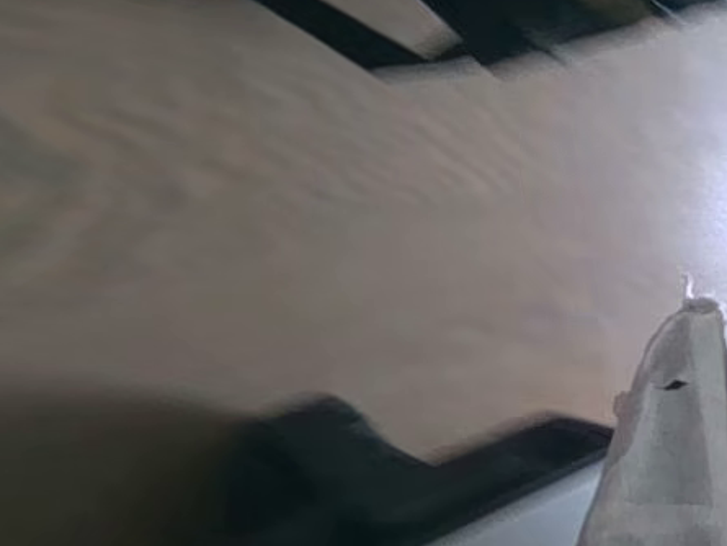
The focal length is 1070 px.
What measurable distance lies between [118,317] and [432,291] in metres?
0.23

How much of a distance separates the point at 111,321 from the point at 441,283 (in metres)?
0.24

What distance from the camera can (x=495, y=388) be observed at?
856 mm

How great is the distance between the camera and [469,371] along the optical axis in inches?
33.04

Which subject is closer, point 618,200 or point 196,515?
point 196,515

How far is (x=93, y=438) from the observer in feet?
2.26

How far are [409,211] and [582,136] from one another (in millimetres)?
180

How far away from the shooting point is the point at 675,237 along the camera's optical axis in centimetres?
94.7

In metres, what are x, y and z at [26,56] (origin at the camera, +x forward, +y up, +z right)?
(0.646, 0.114, -0.173)

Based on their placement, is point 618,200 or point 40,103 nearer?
point 40,103

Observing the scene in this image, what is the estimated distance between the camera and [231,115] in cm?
71.1

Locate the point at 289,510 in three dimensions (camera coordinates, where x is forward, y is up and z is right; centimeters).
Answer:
(66.4, -14.6, -4.2)

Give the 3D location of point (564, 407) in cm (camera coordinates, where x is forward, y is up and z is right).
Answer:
(89.5, -11.5, 17.5)

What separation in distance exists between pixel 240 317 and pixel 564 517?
10.67 inches

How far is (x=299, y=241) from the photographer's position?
746 mm

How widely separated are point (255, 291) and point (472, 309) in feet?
0.60

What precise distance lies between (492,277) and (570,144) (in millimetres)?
132

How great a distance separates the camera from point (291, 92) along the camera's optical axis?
0.73 m

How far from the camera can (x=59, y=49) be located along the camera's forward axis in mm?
655

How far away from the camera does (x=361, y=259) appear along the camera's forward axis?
0.77 meters
